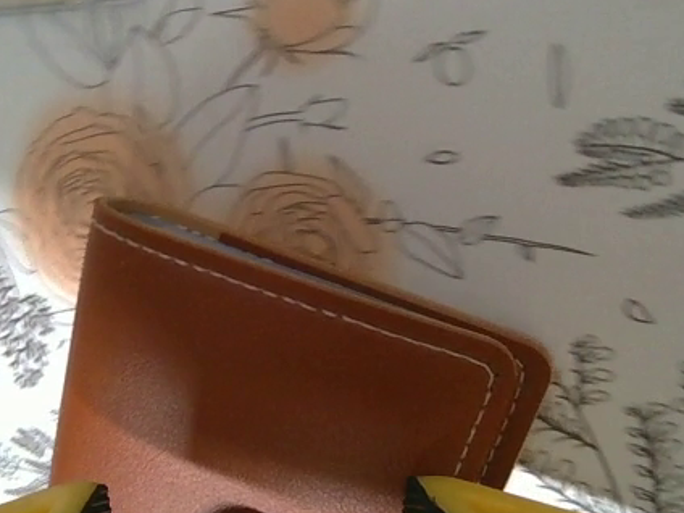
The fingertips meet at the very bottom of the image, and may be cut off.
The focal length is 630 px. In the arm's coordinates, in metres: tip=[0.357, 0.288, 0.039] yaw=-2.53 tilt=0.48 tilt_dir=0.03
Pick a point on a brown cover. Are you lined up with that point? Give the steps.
Brown cover: pixel (257, 397)
Going straight down, the gripper lands at: (273, 488)
Gap right in the image: about -0.002 m
Gap up in the image: about 0.015 m
Image right, in the arm's axes = (cos(yaw), sin(yaw)) = (cos(-2.53), sin(-2.53)) = (-0.819, -0.574)
Image up, in the arm's axes = (-sin(yaw), cos(yaw)) = (0.574, -0.819)
Move = gap right * image right + gap up * image up = -0.002 * (-0.819, -0.574) + 0.015 * (0.574, -0.819) = (0.010, -0.011) m
Target = tip + move = (0.357, 0.288) + (0.010, -0.011) = (0.367, 0.277) m
Distance to move = sqrt(0.010^2 + (-0.011)^2) = 0.015 m
Lined up (within 0.02 m)? 0.015 < 0.02, so yes
